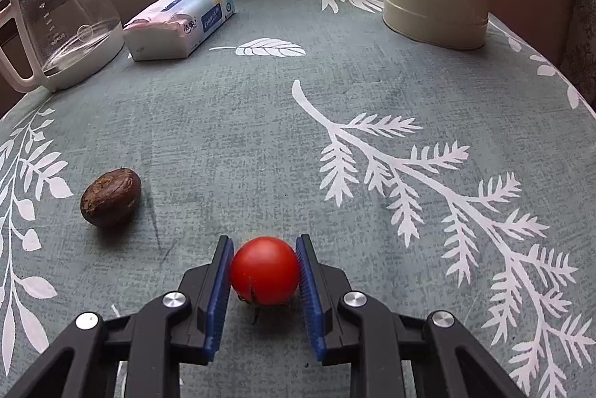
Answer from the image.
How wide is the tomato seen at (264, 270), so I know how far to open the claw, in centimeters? 2.7 cm, roughly.
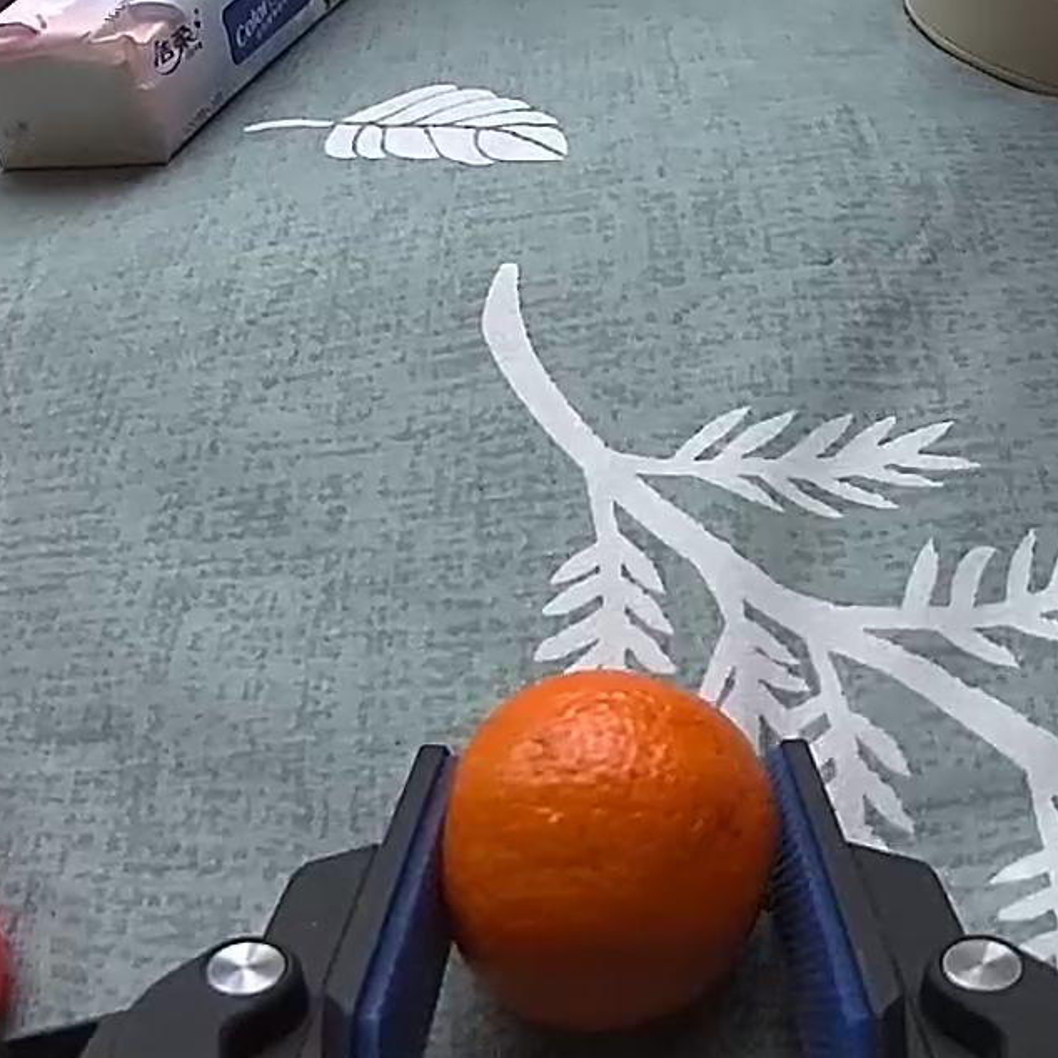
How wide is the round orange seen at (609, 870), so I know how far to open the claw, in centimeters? 3.3 cm, roughly.
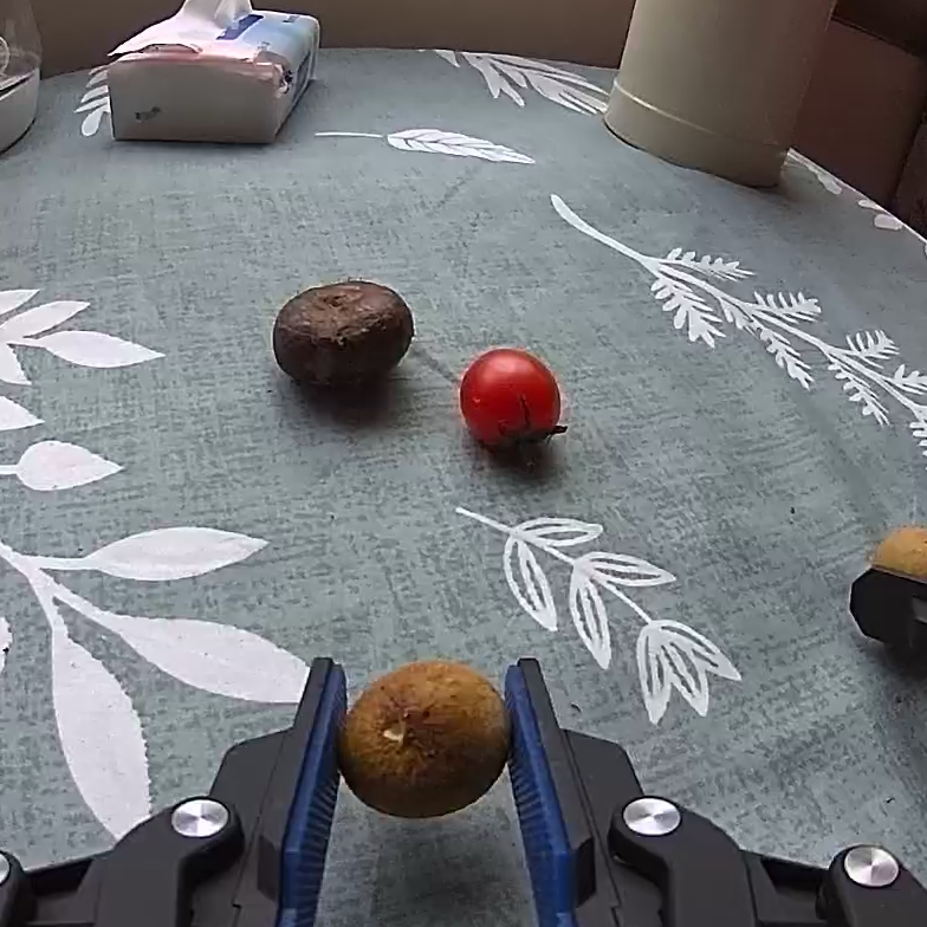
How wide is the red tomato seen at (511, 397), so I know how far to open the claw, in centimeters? 2.7 cm, roughly.
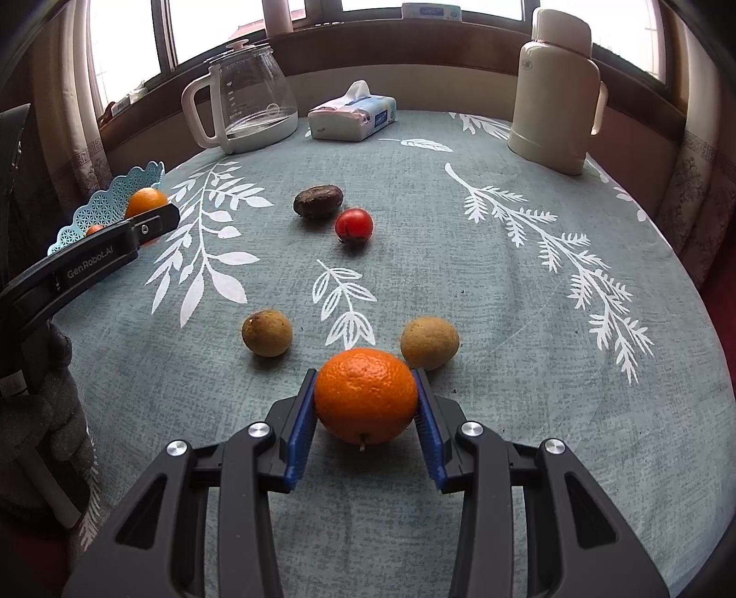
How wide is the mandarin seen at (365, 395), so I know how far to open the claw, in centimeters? 3.7 cm, roughly.
